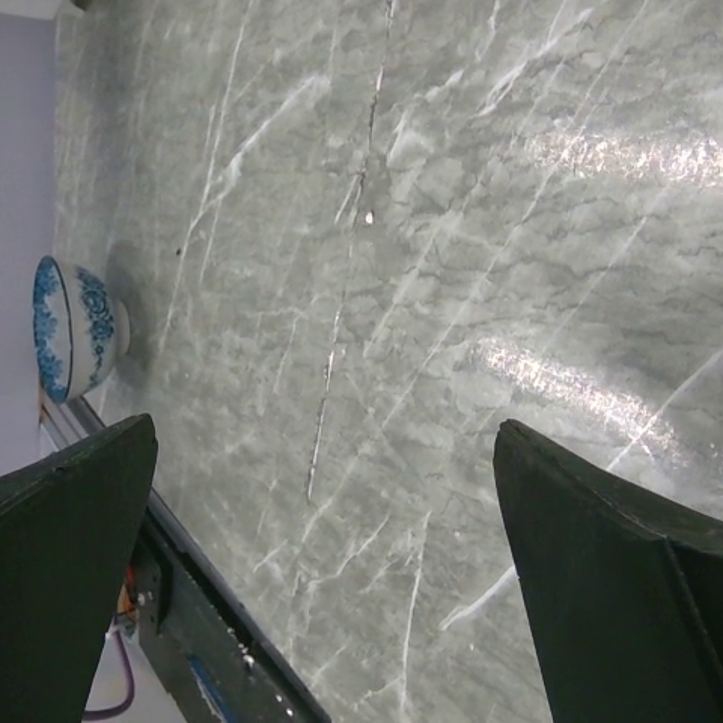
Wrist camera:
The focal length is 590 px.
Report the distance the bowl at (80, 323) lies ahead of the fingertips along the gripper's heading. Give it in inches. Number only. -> 8.5
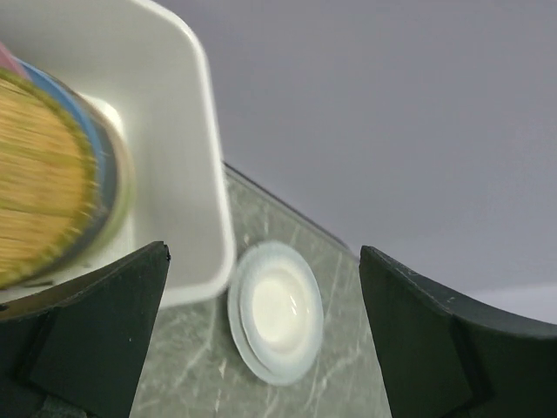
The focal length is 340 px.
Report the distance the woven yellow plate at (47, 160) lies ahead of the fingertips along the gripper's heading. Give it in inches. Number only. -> 4.8
